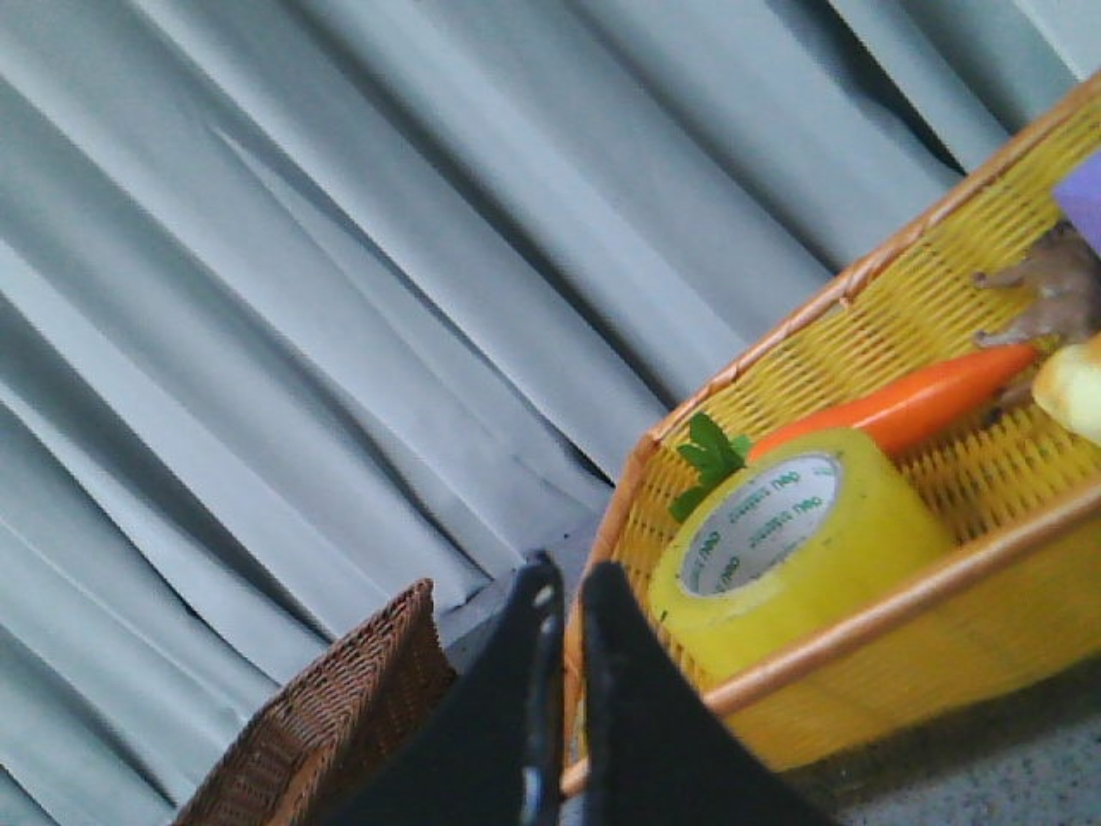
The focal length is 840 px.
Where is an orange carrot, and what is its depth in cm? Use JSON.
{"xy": [931, 396], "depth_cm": 36.7}
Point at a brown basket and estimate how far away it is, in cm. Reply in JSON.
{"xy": [281, 773], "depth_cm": 70.8}
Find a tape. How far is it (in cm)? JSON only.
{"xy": [831, 520], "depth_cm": 29.8}
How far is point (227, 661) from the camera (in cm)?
88.9
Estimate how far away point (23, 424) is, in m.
0.813
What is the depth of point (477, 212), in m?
0.641
